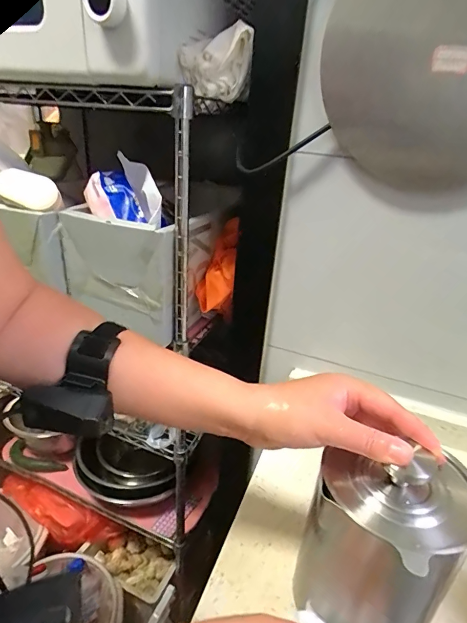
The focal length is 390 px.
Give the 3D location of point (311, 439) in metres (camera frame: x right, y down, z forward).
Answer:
(0.060, 0.099, 0.300)

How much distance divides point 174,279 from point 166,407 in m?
0.268

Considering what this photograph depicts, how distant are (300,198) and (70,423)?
1.257 feet

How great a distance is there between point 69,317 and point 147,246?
0.205 meters

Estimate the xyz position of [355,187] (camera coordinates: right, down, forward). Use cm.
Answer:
(14.9, -15.2, 48.4)

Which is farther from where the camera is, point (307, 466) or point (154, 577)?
point (154, 577)

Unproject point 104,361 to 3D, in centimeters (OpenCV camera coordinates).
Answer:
(-10.8, 4.2, 32.3)

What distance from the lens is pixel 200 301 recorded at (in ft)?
2.008

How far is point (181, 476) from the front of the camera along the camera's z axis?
2.398 ft

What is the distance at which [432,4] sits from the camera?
1.331 feet

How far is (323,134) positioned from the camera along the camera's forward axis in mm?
480

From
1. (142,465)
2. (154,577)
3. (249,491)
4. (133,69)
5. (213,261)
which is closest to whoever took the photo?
(133,69)

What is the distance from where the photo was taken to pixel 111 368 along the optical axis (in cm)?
33.2

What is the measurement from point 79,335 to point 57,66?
0.361m

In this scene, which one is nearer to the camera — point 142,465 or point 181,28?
point 181,28

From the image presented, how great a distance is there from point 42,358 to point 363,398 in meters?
0.266

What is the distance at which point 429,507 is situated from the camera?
287mm

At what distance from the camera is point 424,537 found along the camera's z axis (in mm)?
269

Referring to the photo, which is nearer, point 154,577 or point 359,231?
point 359,231

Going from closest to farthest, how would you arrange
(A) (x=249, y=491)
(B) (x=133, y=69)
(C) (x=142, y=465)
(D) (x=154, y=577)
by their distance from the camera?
(B) (x=133, y=69) → (A) (x=249, y=491) → (D) (x=154, y=577) → (C) (x=142, y=465)

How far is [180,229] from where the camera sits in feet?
1.722

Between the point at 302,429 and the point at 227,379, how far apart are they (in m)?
0.074

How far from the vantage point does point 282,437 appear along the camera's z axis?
0.302 metres
